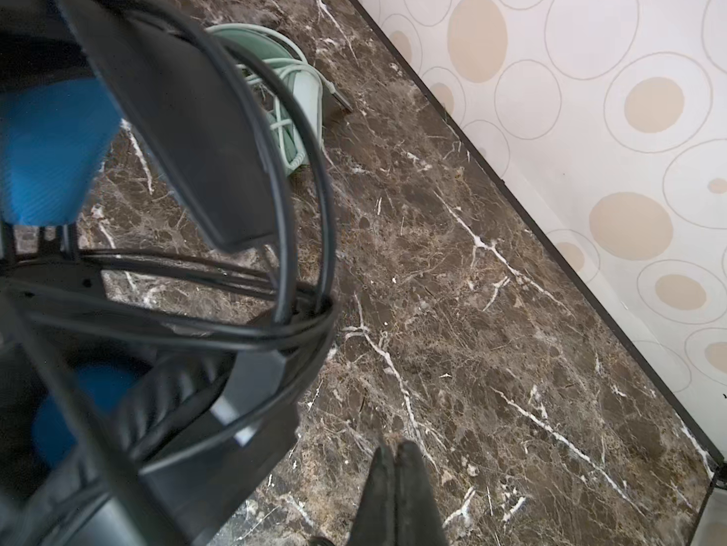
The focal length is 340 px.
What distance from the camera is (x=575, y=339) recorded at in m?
0.485

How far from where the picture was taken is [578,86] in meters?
0.396

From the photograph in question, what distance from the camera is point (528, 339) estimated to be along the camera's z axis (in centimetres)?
47.0

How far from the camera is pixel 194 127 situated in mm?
121

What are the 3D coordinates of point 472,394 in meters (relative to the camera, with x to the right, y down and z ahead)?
(0.147, 0.151, 0.434)

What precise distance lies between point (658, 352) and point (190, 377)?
0.665 meters

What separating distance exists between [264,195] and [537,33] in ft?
1.496

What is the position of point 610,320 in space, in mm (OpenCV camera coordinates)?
(408, 74, 515)

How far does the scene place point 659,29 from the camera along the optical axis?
0.308m

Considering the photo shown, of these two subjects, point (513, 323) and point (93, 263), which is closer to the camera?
point (93, 263)

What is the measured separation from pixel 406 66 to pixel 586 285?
0.468 metres

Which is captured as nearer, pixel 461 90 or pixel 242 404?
pixel 242 404

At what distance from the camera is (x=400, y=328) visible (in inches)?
17.28

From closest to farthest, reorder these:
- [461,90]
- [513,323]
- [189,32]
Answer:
[189,32]
[513,323]
[461,90]

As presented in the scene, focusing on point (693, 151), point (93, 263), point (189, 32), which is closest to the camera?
point (189, 32)

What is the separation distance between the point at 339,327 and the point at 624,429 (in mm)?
444

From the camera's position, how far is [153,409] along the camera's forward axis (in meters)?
0.120

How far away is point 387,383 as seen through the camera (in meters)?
0.418

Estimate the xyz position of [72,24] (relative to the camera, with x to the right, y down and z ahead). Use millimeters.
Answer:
(-89, -72, 113)

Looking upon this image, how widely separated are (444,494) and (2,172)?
1.479ft

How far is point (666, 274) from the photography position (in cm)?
43.0

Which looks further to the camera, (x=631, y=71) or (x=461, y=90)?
(x=461, y=90)

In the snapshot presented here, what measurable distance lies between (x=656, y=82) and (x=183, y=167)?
0.466 meters
